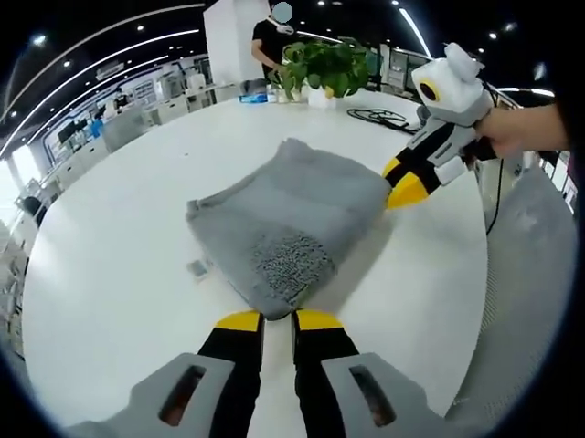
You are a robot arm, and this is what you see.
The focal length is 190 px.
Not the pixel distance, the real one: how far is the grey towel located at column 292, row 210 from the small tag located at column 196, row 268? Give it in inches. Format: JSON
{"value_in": 4.5}
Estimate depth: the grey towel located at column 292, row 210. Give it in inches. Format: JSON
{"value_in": 6.7}
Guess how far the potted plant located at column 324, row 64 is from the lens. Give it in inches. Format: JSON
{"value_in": 18.2}
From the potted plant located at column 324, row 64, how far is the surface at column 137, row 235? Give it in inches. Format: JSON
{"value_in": 26.6}
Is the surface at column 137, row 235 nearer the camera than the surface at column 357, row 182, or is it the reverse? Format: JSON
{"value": "surface at column 357, row 182"}
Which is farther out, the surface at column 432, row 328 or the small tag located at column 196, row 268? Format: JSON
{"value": "small tag located at column 196, row 268"}
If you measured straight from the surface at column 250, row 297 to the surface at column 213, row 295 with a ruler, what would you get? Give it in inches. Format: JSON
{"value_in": 2.9}
